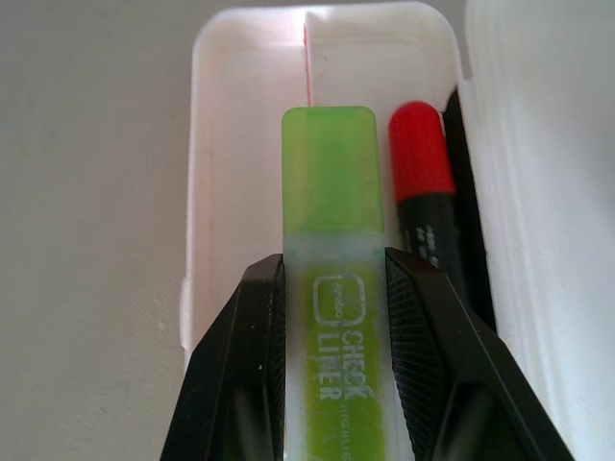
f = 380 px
Q1. How far away from the viewer does point (x=222, y=215) sit, in cm?
A1. 12.1 cm.

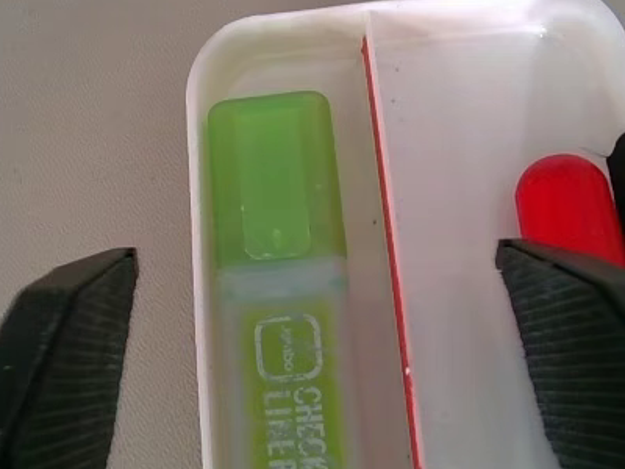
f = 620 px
Q2. How far away from the viewer does point (x=188, y=97) sit, in cm?
A2. 12.8 cm.

